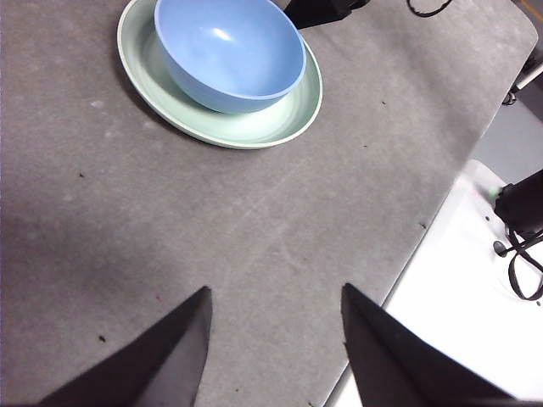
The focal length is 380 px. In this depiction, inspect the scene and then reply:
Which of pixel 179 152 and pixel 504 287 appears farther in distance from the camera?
pixel 504 287

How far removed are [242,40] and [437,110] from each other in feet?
0.906

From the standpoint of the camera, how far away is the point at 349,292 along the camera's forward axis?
0.113 m

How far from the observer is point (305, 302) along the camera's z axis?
0.325 meters

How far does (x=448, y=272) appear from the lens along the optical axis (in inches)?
15.69

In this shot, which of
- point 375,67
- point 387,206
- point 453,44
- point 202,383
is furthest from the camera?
point 453,44

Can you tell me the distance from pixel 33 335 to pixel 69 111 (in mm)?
173

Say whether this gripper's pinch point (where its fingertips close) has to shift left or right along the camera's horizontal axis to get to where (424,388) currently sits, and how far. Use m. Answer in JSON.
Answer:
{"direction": "right", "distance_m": 0.025}

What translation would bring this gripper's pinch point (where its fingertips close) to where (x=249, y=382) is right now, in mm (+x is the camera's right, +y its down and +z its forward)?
(-22, 100, 158)

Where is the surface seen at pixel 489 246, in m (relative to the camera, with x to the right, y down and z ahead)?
(0.241, 0.048, 0.439)

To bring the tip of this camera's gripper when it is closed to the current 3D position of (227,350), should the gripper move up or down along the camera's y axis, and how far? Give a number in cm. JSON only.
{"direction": "down", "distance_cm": 7.8}

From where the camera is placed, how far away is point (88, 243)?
27.6 centimetres

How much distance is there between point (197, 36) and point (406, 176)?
27.0 centimetres

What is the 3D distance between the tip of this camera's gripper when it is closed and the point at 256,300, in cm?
19.2

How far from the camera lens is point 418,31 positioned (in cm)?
57.8

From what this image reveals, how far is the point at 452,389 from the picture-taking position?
0.225 ft

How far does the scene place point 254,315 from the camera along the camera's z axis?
0.994 ft

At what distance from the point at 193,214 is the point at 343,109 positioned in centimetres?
22.4

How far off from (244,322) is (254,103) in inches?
7.11

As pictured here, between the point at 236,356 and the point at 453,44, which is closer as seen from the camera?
the point at 236,356

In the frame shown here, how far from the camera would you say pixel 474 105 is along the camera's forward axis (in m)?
0.554

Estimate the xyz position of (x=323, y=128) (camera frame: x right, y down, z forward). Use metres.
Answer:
(0.050, -0.082, 0.419)

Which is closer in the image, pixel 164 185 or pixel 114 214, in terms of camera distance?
pixel 114 214

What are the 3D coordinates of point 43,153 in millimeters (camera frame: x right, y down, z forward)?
(-176, -38, 291)

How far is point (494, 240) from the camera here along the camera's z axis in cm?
44.6

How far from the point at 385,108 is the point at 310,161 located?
0.147 metres

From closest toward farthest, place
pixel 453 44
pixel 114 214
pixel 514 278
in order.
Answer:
pixel 114 214
pixel 514 278
pixel 453 44
